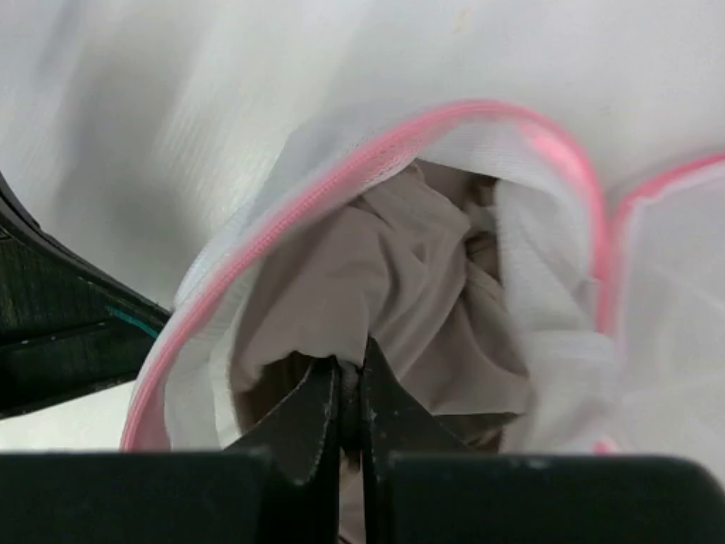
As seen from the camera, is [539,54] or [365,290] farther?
[539,54]

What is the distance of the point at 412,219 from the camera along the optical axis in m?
0.156

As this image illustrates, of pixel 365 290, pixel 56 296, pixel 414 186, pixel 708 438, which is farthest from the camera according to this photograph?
pixel 708 438

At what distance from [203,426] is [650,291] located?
193 mm

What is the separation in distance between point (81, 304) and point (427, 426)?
0.524 ft

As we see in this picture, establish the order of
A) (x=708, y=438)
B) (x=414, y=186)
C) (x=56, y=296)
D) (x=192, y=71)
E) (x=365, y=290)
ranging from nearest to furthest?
(x=365, y=290) < (x=414, y=186) < (x=56, y=296) < (x=708, y=438) < (x=192, y=71)

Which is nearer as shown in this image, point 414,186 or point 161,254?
point 414,186

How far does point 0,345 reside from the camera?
19.0 cm

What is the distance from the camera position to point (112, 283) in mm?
207

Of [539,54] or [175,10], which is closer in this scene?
[539,54]

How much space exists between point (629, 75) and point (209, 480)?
10.17 inches

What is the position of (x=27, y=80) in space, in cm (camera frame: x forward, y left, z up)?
(28.1, 17.3, 9.9)

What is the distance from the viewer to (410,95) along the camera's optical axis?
0.827ft

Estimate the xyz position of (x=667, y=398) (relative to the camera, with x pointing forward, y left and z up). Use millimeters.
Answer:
(240, -132, -55)

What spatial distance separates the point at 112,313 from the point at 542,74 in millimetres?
204

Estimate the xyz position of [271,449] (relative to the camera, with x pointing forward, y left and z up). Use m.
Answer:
(0.078, 0.013, -0.025)

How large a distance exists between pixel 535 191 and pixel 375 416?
0.437 ft

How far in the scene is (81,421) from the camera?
11.19 inches

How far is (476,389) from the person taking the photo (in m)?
0.169

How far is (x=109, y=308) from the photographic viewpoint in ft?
0.671

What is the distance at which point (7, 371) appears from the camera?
0.626 feet

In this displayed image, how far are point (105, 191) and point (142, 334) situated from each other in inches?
4.05

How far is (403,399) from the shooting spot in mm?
101
